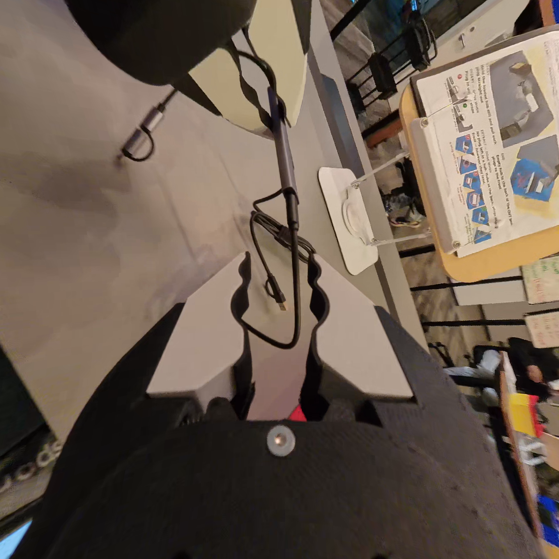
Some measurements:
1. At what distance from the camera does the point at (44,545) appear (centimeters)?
3.9 cm, roughly.
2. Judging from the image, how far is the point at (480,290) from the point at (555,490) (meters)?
roughly 2.597 m
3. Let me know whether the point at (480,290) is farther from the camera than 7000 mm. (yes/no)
no
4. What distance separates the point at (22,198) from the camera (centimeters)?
About 16.9 cm.
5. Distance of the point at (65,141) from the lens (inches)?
It's 7.6 in away.
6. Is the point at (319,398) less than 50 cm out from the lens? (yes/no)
yes
